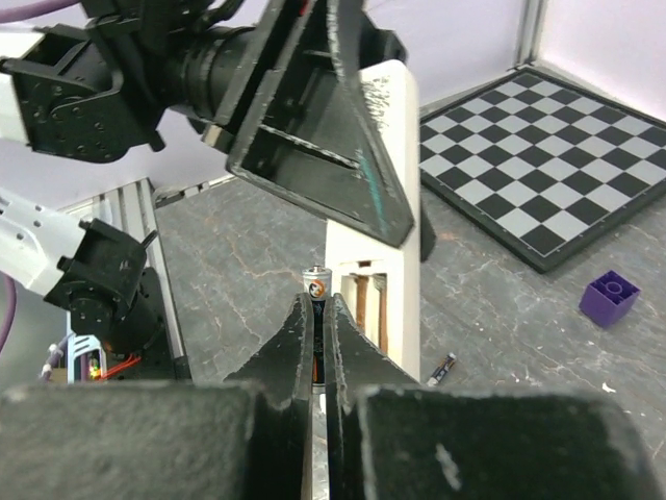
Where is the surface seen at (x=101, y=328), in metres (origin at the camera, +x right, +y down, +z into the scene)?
(-0.218, 0.074, 0.417)

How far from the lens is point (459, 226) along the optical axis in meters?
0.558

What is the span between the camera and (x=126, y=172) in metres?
0.713

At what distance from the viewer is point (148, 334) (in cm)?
47.9

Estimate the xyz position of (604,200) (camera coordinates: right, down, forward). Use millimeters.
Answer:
(316, -58, 527)

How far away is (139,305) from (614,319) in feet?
1.545

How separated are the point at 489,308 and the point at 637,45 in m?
0.490

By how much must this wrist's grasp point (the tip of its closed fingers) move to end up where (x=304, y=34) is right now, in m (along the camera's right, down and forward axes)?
(-0.008, -0.108, 0.040)

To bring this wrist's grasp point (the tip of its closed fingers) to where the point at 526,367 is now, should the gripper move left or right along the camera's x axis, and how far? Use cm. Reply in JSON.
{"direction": "right", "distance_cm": 18.6}

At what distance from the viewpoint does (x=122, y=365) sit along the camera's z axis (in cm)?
46.9

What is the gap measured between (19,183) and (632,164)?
2.761 feet

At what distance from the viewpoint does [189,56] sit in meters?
0.241

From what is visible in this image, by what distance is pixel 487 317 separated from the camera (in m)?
0.468

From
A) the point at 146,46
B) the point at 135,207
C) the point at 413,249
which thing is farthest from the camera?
the point at 135,207

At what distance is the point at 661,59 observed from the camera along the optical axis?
633mm

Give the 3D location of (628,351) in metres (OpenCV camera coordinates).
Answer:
(0.276, 0.095, 0.422)

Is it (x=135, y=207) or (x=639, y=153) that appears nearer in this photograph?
(x=639, y=153)

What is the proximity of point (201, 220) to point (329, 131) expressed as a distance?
48.5 centimetres

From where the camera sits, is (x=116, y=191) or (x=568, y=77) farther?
(x=568, y=77)

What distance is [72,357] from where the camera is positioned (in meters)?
0.504

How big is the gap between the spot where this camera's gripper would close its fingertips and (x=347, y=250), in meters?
0.039

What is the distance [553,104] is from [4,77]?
2.204ft

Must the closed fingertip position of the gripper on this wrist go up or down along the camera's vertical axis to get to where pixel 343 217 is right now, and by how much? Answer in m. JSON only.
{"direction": "up", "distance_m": 0.030}

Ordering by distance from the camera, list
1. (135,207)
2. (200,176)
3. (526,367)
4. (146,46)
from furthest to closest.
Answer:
(200,176), (135,207), (526,367), (146,46)

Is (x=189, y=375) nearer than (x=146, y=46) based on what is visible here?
No

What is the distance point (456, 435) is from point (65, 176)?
2.546 feet

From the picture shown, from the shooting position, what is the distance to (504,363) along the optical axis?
0.432 metres
